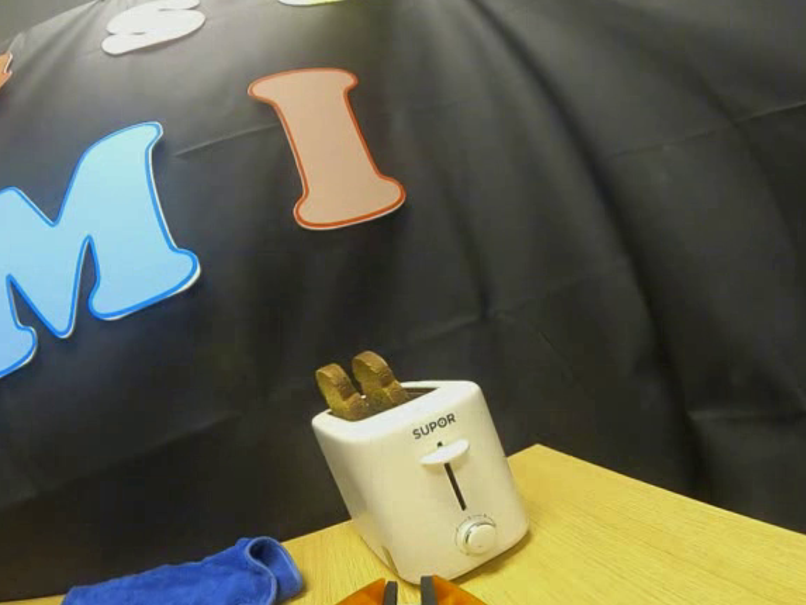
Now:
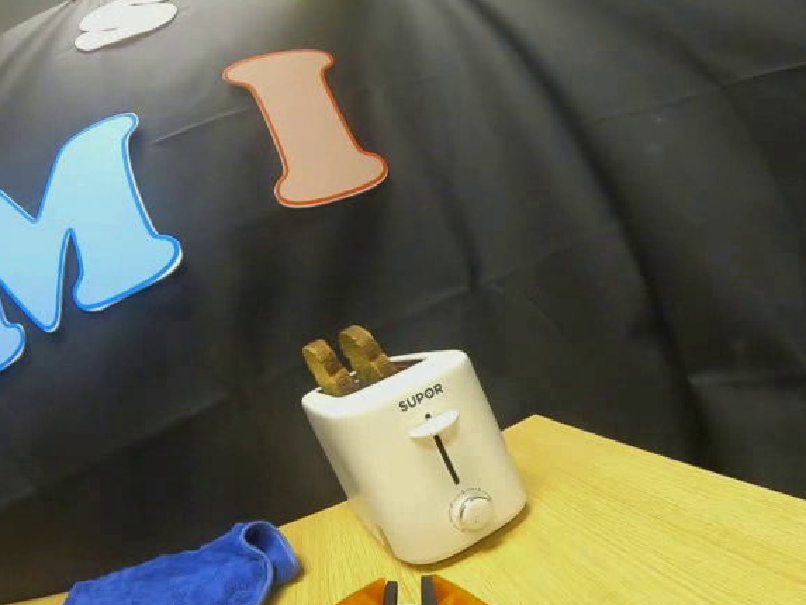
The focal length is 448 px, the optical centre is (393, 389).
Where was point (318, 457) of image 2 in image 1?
[324, 477]
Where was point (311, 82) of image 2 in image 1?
[334, 102]
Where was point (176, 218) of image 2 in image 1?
[194, 231]
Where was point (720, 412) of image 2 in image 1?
[719, 448]
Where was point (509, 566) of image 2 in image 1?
[511, 588]
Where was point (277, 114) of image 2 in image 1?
[300, 133]
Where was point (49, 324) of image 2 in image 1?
[63, 330]
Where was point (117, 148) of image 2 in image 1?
[140, 157]
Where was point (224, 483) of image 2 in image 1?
[228, 497]
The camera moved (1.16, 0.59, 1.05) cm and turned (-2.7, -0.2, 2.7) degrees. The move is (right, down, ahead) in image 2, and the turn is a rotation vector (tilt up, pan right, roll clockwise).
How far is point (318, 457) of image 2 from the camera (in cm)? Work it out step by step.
In image 1: (324, 477)
Lens distortion: too large to triangulate
Estimated depth ≈ 54.1 cm
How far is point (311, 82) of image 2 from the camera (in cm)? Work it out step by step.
In image 1: (334, 102)
Lens distortion: too large to triangulate
Estimated depth ≈ 51.3 cm
